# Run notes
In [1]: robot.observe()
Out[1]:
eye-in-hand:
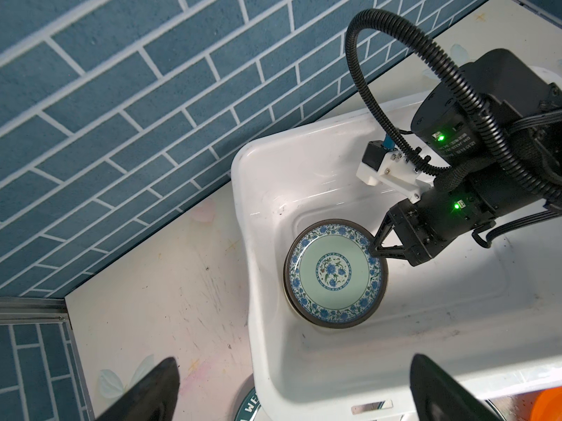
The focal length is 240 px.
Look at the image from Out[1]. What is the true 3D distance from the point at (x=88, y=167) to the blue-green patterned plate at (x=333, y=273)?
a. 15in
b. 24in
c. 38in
a.

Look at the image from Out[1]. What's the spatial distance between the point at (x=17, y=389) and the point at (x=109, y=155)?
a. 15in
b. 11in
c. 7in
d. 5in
a.

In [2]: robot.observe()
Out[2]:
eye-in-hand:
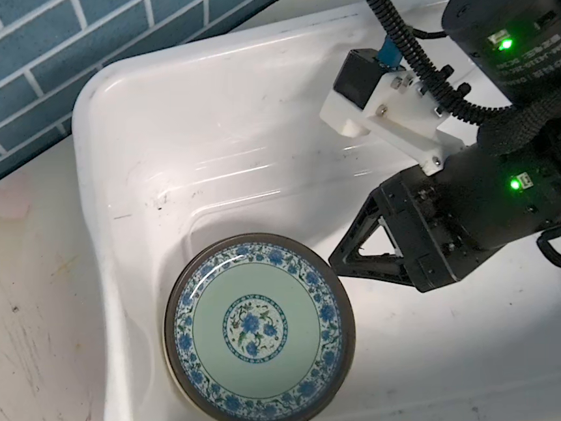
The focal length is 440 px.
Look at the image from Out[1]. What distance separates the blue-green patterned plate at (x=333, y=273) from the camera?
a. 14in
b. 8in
a.

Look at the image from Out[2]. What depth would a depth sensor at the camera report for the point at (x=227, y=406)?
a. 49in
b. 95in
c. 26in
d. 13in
d.

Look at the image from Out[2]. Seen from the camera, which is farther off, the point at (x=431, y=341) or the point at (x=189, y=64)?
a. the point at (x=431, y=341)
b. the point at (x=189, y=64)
a.

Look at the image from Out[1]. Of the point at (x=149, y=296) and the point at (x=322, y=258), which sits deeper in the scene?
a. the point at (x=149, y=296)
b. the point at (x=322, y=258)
a.

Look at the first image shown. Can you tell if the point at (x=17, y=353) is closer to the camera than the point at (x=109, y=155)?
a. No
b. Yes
a.

